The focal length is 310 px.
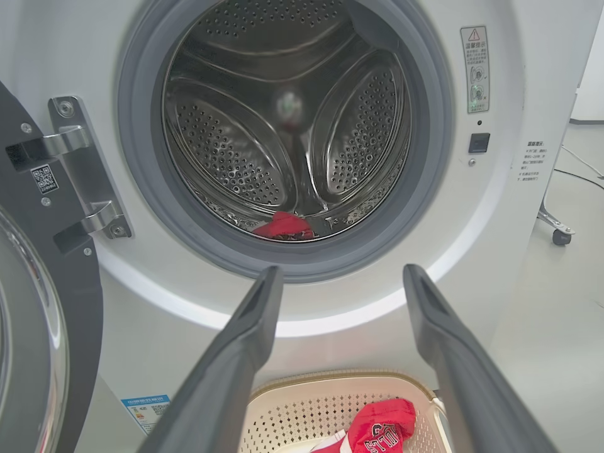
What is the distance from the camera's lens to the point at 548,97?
257mm

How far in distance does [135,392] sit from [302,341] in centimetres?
25.5

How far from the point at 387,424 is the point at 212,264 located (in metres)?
0.323

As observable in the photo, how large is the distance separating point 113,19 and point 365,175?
278 millimetres

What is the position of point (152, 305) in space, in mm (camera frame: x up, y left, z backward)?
(-90, 168, -363)

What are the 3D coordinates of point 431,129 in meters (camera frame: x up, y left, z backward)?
(0.100, -0.135, -0.307)

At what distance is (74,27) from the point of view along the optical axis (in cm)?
24.1

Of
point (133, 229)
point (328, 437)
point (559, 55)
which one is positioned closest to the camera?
point (559, 55)

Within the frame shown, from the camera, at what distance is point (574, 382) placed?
570 millimetres

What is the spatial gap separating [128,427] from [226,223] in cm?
37.0

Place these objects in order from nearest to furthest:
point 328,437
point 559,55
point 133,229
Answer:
point 559,55
point 133,229
point 328,437

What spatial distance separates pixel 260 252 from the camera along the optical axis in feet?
1.213

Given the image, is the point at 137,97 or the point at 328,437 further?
the point at 328,437

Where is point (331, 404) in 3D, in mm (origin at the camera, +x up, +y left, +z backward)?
(-269, -44, -445)

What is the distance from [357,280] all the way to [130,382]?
1.131ft

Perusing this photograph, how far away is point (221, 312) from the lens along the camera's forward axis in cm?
38.7

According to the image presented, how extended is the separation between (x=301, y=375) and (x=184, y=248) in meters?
0.242

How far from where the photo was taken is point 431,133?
1.014 ft

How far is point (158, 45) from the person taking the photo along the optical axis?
0.859ft

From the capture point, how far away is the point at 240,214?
0.376 metres

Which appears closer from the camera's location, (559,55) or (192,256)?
(559,55)

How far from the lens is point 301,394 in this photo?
434 mm

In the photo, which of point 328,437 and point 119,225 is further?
point 328,437
